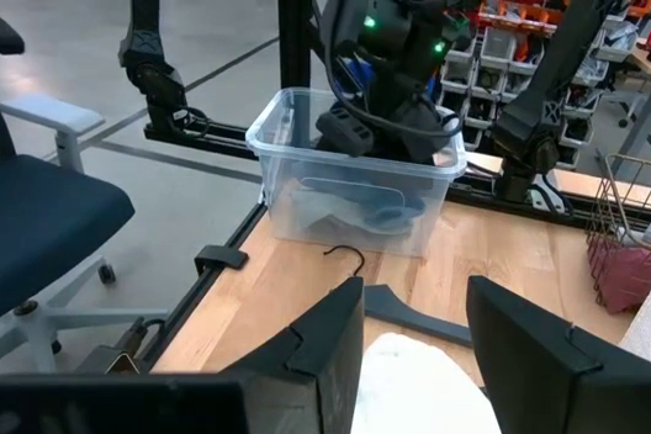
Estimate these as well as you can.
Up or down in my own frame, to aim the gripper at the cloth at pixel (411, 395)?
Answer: Down.
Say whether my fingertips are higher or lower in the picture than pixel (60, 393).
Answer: Higher.
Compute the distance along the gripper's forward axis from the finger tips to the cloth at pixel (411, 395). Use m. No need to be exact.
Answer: Roughly 0.11 meters.
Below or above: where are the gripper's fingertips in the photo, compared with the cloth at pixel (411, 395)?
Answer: Above.
